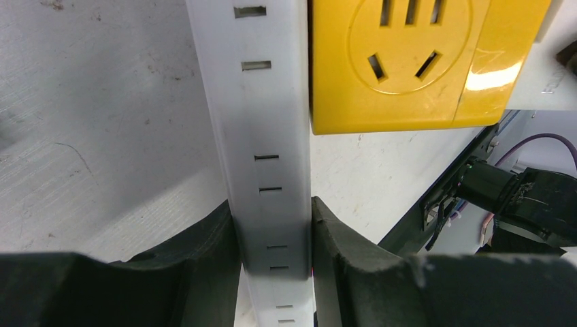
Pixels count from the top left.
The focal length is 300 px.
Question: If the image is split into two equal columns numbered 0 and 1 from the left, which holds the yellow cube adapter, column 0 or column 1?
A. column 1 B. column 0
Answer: A. column 1

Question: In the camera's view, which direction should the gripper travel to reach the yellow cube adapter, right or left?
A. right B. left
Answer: A. right

